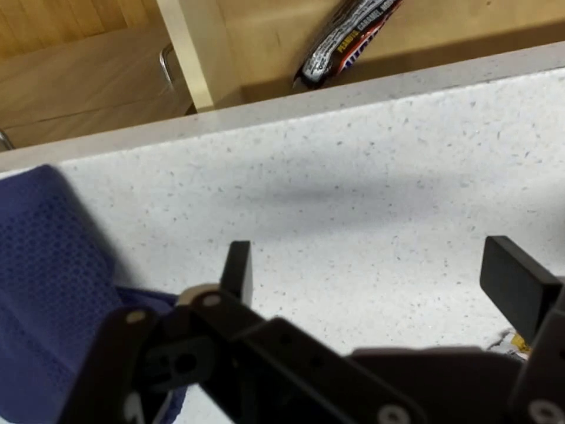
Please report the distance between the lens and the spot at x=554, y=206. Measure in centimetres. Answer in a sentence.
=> The range from the camera to the spot at x=554, y=206 is 23.0 cm.
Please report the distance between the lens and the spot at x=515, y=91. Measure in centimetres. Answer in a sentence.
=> The range from the camera to the spot at x=515, y=91 is 19.8 cm.
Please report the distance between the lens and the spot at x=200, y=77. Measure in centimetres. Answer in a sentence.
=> The range from the camera to the spot at x=200, y=77 is 27.3 cm.
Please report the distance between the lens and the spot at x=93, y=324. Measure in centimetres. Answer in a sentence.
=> The range from the camera to the spot at x=93, y=324 is 25.7 cm.
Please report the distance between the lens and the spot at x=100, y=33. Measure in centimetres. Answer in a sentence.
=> The range from the camera to the spot at x=100, y=33 is 108.6 cm.
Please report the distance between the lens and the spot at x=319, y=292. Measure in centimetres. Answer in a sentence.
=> The range from the camera to the spot at x=319, y=292 is 28.1 cm.
